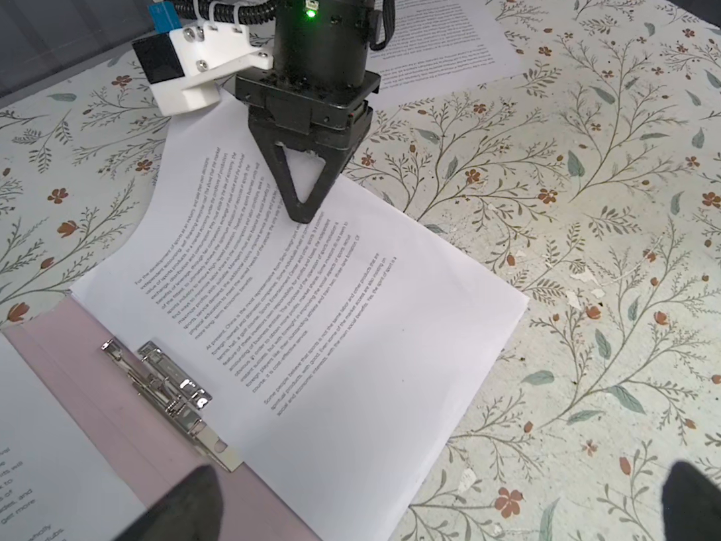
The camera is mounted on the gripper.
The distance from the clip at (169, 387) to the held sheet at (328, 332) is 11.7 cm.
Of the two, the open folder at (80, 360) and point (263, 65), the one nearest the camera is point (263, 65).
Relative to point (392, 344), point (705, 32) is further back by 12.6 cm.
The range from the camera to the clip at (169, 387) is 36.2 cm.
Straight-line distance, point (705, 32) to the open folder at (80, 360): 73.7 cm.
